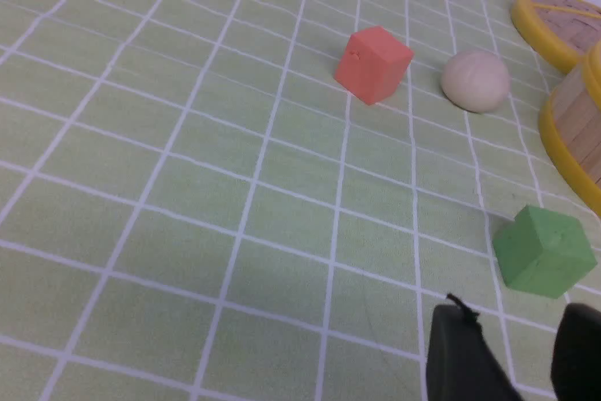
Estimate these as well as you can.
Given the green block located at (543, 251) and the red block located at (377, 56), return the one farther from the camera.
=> The red block.
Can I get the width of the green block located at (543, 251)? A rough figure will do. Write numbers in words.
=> Six centimetres.
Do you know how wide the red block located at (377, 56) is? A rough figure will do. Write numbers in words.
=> Five centimetres.
